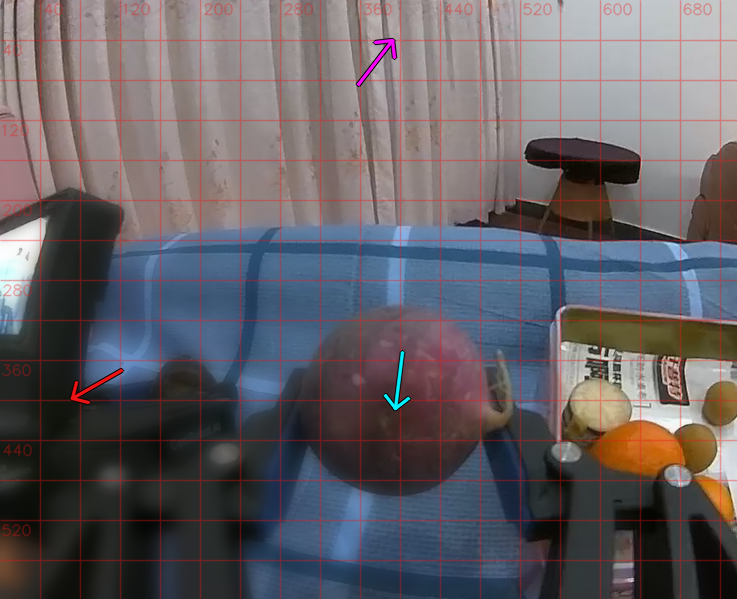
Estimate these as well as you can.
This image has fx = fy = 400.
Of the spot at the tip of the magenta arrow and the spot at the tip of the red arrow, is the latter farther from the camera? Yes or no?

no

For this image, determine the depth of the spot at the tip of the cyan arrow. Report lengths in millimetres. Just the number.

81

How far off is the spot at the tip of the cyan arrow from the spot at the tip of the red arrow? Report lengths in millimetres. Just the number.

103

